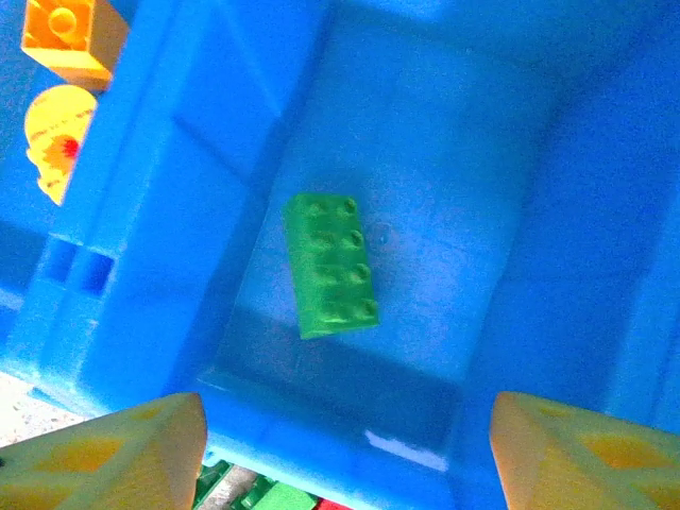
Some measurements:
**Question:** What tool-frame translation puts the tip on the orange brick near (64, 36) (cm)?
**Answer:** From the current fingertip position, the orange brick near (64, 36) is reached by moving 12.9 cm left, 8.0 cm up and 14.5 cm forward.

**Question:** Left/right offset of the green brick near (332, 267) with respect to the end effector (cm)?
**Answer:** I need to move sideways to line up with the green brick near (332, 267), and the move is 0.6 cm left.

**Question:** how far ahead along the gripper direction is the green brick near (332, 267)
(Unit: cm)
**Answer:** The fingertips would draw even with the green brick near (332, 267) after a forward move of 10.4 cm.

